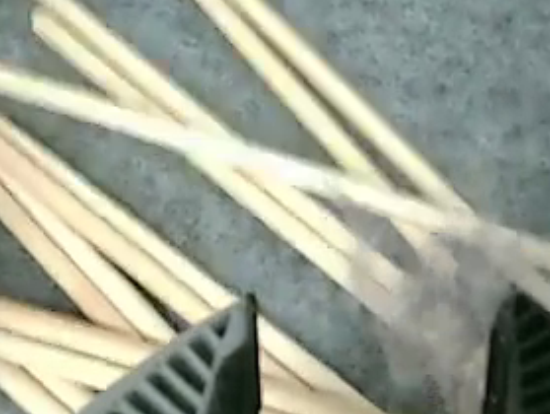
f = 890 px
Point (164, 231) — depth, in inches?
8.2in
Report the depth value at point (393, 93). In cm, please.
22.1cm
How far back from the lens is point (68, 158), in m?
0.217m
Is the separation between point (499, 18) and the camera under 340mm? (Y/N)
Y
